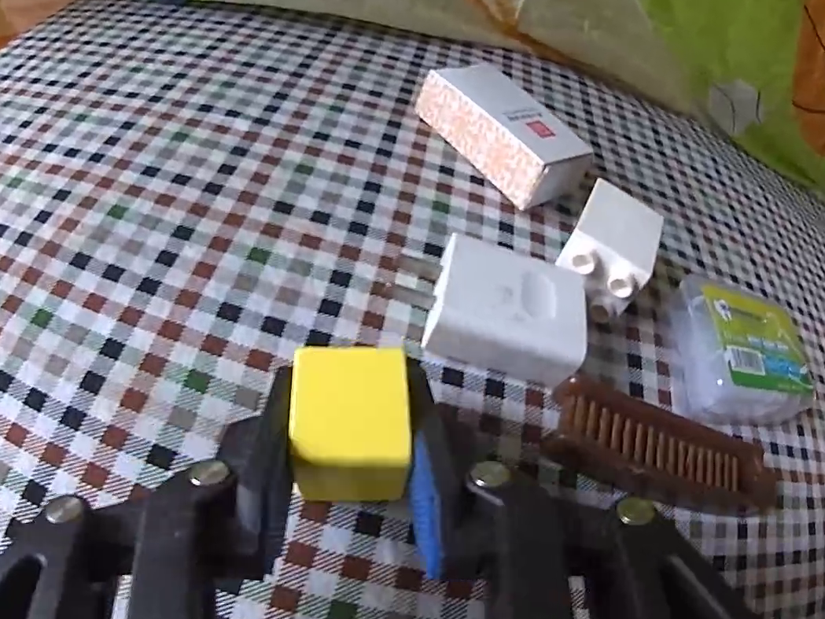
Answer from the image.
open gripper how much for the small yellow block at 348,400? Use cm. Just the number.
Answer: 2.5
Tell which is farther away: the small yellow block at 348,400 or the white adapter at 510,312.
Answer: white adapter
